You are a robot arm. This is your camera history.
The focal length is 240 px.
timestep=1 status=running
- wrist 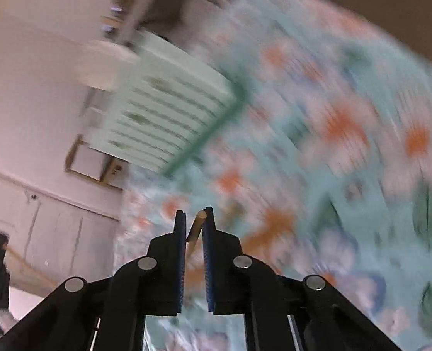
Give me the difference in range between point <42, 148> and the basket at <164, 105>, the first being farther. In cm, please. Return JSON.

{"estimate_cm": 131}

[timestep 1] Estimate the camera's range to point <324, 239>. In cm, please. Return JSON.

{"estimate_cm": 14}

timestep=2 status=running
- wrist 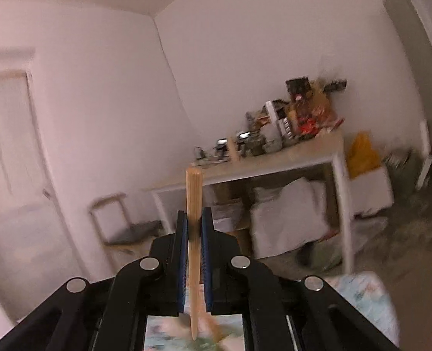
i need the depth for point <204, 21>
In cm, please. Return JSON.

{"estimate_cm": 228}

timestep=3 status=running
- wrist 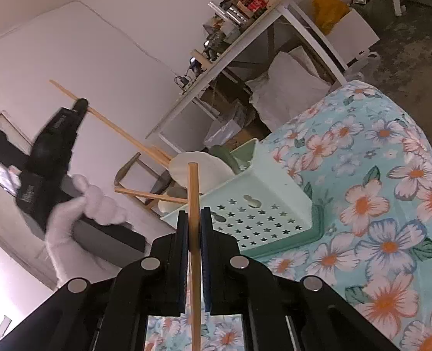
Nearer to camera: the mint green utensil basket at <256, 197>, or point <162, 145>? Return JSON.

{"estimate": "mint green utensil basket at <256, 197>"}

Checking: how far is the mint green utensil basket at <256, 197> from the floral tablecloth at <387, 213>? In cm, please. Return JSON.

{"estimate_cm": 15}

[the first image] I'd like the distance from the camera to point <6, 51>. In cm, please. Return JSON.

{"estimate_cm": 148}

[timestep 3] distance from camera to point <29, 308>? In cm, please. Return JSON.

{"estimate_cm": 103}

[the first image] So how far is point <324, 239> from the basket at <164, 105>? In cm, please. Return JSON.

{"estimate_cm": 22}

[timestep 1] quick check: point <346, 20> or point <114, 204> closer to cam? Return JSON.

{"estimate": "point <346, 20>"}

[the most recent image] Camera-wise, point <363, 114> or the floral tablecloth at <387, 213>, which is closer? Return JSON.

{"estimate": "floral tablecloth at <387, 213>"}

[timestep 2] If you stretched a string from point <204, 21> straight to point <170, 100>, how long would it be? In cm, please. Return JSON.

{"estimate_cm": 102}

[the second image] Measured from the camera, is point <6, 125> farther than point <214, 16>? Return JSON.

{"estimate": false}

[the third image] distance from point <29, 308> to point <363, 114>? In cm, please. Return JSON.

{"estimate_cm": 189}

